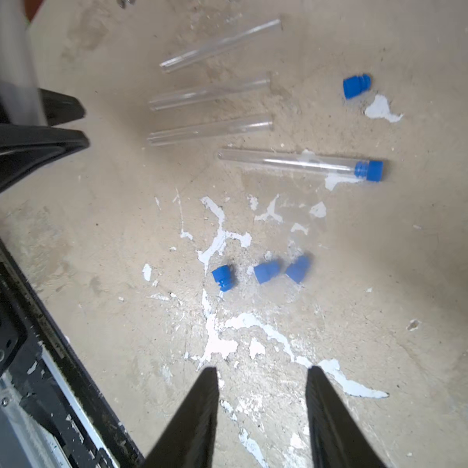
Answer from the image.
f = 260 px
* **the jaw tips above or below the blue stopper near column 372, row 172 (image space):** below
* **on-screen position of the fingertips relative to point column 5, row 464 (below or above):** above
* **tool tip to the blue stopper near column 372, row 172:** 18 centimetres
